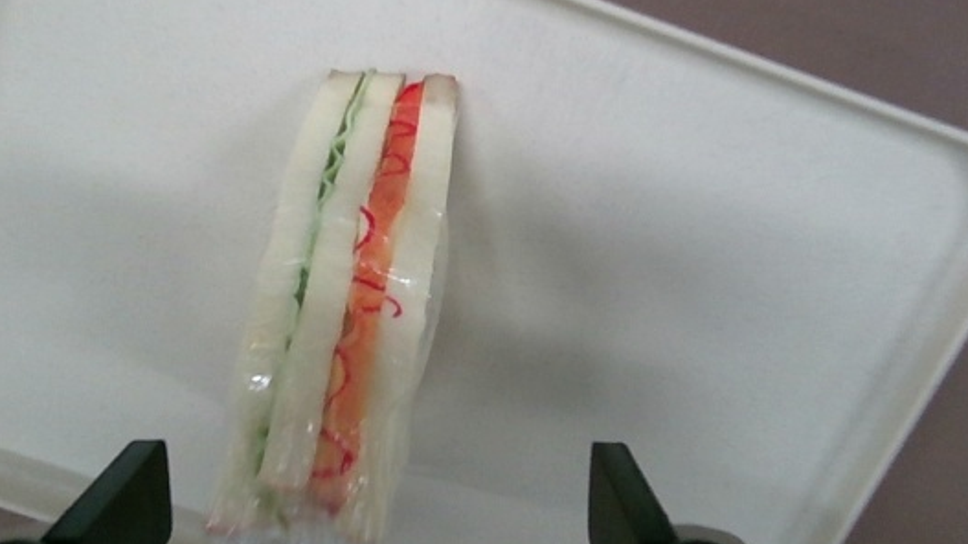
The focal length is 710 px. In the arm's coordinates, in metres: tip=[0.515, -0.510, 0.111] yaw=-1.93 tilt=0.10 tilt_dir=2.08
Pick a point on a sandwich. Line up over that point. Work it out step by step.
Sandwich: pixel (346, 307)
Going straight down, the gripper lands at: (403, 376)
Error right in the image: about -0.016 m
Error up in the image: about 0.020 m
Image right, in the arm's axes = (cos(yaw), sin(yaw)) = (cos(-1.93), sin(-1.93)) = (-0.352, -0.936)
Image up, in the arm's axes = (-sin(yaw), cos(yaw)) = (0.936, -0.352)
Move = error right * image right + error up * image up = -0.016 * (-0.352, -0.936) + 0.020 * (0.936, -0.352) = (0.024, 0.008) m
New position = tip + move = (0.515, -0.510) + (0.024, 0.008) = (0.539, -0.502) m
Length of the move = sqrt(0.024^2 + 0.008^2) = 0.025 m
Already lined up (within 0.02 m)? 0.025 >= 0.02, so no
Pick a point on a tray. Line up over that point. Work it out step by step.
Tray: pixel (671, 252)
Going straight down, the gripper lands at: (403, 376)
Error right in the image: about 0.090 m
Error up in the image: about 0.017 m
Image right, in the arm's axes = (cos(yaw), sin(yaw)) = (cos(-1.93), sin(-1.93)) = (-0.352, -0.936)
Image up, in the arm's axes = (-sin(yaw), cos(yaw)) = (0.936, -0.352)
Move = error right * image right + error up * image up = 0.090 * (-0.352, -0.936) + 0.017 * (0.936, -0.352) = (-0.016, -0.090) m
New position = tip + move = (0.515, -0.510) + (-0.016, -0.090) = (0.499, -0.600) m
Length of the move = sqrt((-0.016)^2 + (-0.090)^2) = 0.091 m
Already lined up (within 0.02 m)? 0.091 >= 0.02, so no
